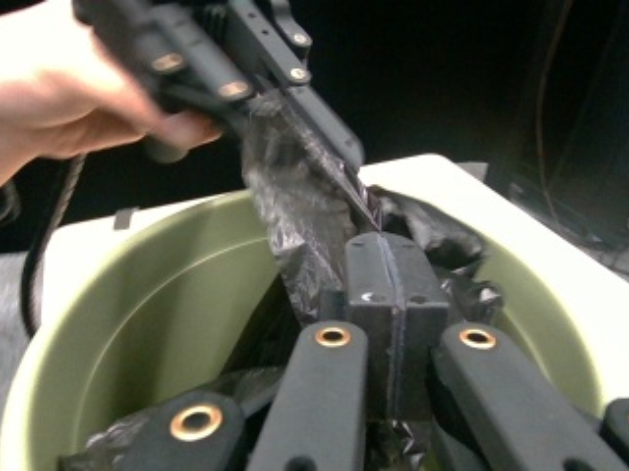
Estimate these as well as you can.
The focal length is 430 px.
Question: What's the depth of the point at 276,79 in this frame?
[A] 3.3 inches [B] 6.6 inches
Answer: B

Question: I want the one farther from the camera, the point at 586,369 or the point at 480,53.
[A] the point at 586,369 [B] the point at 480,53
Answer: B

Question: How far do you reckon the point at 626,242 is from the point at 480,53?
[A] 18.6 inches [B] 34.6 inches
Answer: B

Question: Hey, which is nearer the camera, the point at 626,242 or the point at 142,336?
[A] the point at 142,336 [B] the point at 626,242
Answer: A

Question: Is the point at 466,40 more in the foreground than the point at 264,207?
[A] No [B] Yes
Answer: A

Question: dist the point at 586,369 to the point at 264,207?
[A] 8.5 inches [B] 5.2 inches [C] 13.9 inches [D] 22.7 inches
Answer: B

